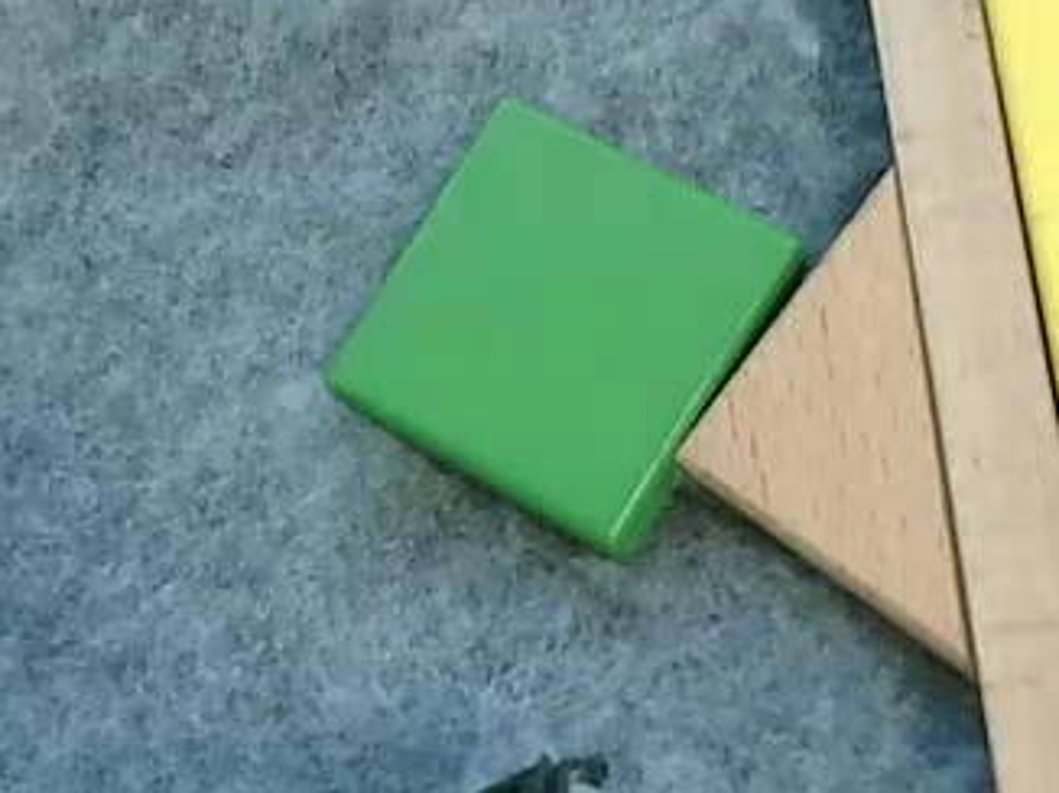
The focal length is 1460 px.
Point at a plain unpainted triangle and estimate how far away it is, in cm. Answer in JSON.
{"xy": [823, 443], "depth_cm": 13.8}
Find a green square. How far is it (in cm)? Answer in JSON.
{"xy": [576, 294], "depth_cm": 14.5}
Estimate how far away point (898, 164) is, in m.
0.141
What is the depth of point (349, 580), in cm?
15.9
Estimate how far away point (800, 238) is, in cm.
15.2
